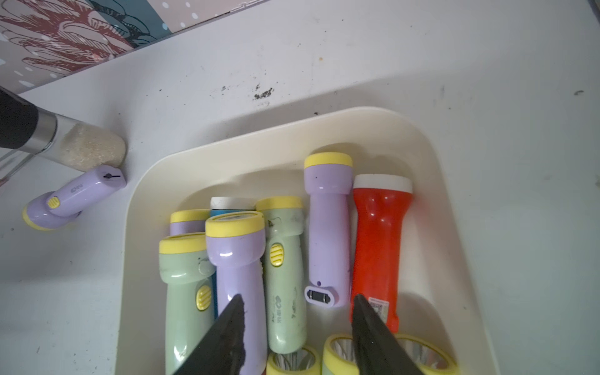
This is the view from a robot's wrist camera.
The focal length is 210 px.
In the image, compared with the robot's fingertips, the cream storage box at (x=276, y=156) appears higher.
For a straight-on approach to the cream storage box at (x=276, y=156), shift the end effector 2.3 cm left and 2.0 cm up.
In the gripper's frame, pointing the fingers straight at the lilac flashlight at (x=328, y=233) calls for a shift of 2.4 cm right and 2.7 cm down.
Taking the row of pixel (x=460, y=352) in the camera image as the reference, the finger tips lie above it.
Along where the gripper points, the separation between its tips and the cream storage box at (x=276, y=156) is 13.4 cm.
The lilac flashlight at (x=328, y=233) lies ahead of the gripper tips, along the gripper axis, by 8.1 cm.
